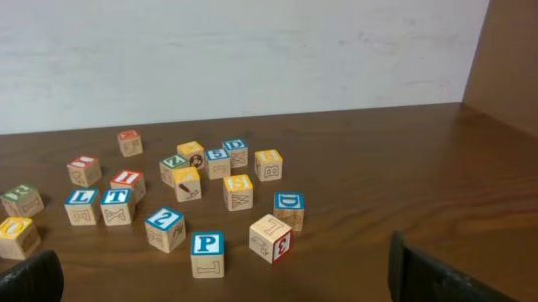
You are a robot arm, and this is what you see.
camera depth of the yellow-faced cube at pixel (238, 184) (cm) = 38
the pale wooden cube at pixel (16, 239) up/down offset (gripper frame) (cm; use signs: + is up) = -13
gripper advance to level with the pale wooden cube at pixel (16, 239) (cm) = 18
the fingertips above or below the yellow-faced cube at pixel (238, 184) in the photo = below
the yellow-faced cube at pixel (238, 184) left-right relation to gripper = right
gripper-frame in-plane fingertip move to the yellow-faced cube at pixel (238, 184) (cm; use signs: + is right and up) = (2, -11)
